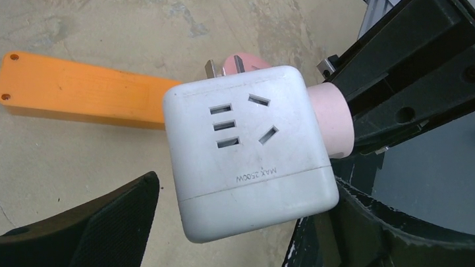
<question>Does the white cube adapter seen at column 255, row 181 fall outside a 9 centimetres radius around the gripper's fingertips? (yes/no)</question>
<answer>No.</answer>
<question>Relative to the white cube adapter seen at column 255, row 181, how far left/right, up/down and forward/back is the orange power strip seen at column 51, row 88, using the camera's directions? I need it in cm.</question>
<answer>left: 17.7; up: 5.2; forward: 15.1</answer>
